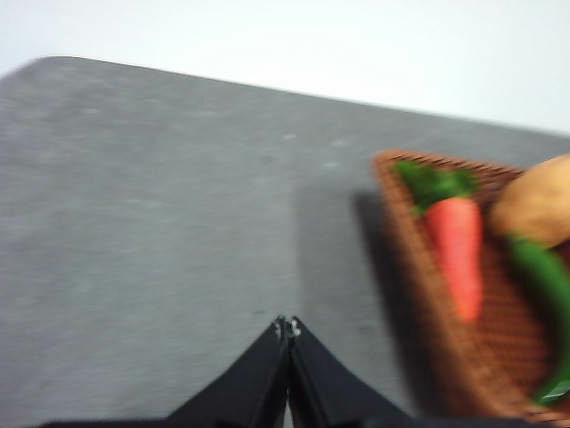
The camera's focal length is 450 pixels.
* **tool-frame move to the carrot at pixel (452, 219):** 0.13 metres right, 0.04 metres down, 0.24 metres forward
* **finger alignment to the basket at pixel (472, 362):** 0.09 metres right, 0.06 metres down
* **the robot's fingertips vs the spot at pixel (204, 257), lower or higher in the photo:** lower
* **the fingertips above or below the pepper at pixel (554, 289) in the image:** below
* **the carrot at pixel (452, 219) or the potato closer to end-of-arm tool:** the carrot
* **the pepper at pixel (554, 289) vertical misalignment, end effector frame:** 0.07 metres down
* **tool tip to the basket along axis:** 0.08 metres
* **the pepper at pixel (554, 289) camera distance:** 0.32 metres
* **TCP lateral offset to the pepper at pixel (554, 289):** 0.18 metres right
